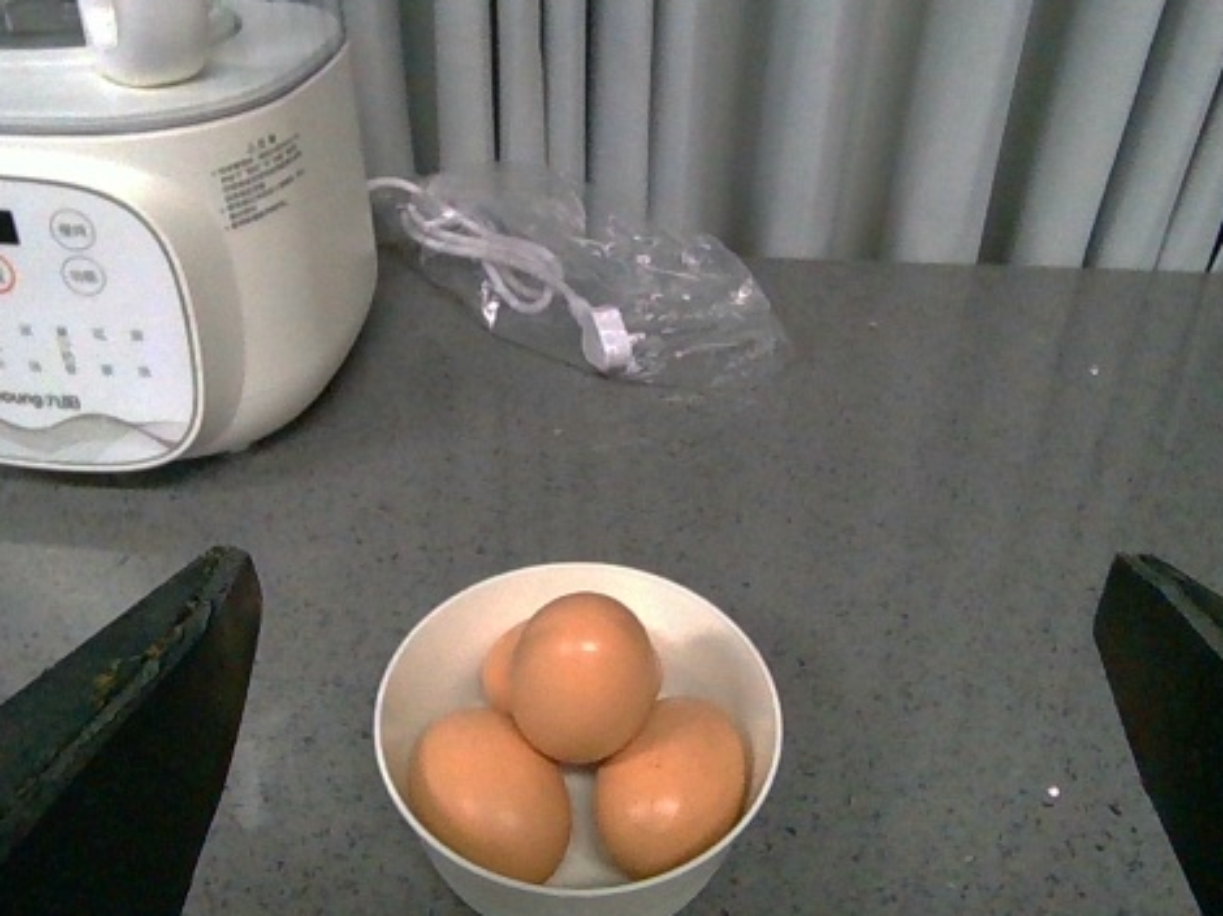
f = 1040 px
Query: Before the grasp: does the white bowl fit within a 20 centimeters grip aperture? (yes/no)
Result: yes
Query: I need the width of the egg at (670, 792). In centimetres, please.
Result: 3.4 centimeters wide.
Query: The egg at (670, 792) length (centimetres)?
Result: Roughly 4.9 centimeters at its longest.
